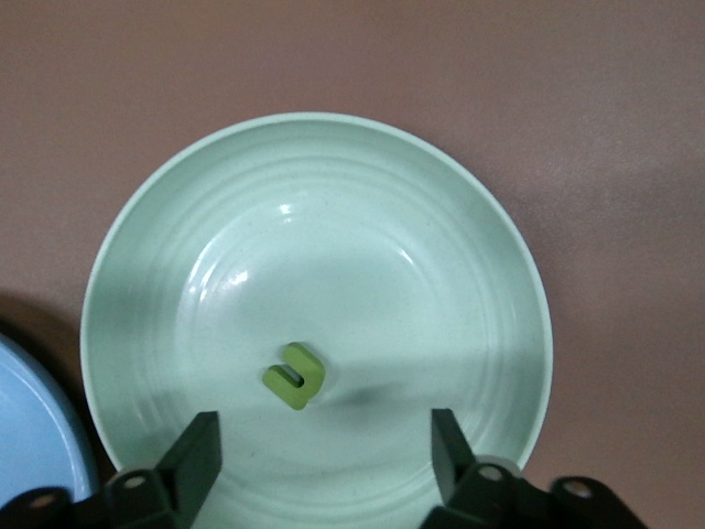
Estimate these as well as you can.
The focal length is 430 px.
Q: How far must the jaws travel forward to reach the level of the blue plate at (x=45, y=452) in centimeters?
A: 4.4 cm
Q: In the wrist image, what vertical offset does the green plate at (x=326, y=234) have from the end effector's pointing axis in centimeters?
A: up 7.0 cm
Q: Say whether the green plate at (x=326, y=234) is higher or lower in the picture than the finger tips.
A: higher
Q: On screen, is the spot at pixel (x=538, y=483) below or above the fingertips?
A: below
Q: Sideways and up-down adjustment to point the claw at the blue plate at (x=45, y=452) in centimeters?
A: left 14.3 cm and down 3.9 cm
